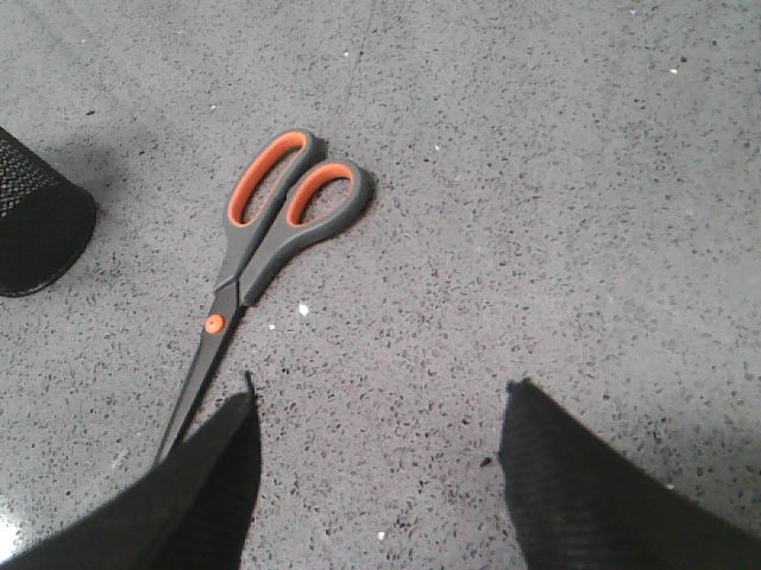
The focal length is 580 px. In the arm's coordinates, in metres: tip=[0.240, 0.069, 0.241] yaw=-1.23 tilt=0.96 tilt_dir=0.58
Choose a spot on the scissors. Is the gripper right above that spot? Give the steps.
Scissors: pixel (263, 242)
Spot straight below the gripper: (500, 522)
Offset right in the picture ≈ -0.100 m
Offset up in the picture ≈ 0.139 m
Picture right, in the arm's axes = (cos(yaw), sin(yaw)) = (cos(-1.23), sin(-1.23)) = (0.334, -0.942)
Picture up, in the arm's axes = (-sin(yaw), cos(yaw)) = (0.942, 0.334)
Move = offset right × picture right + offset up × picture up = -0.100 × (0.334, -0.942) + 0.139 × (0.942, 0.334) = (0.098, 0.141) m
Goal = tip + move = (0.240, 0.069) + (0.098, 0.141) = (0.338, 0.210) m
Length of the move = √(0.098² + 0.141²) = 0.172 m
Lined up (within 0.02 m)? 0.172 ≥ 0.02, so no
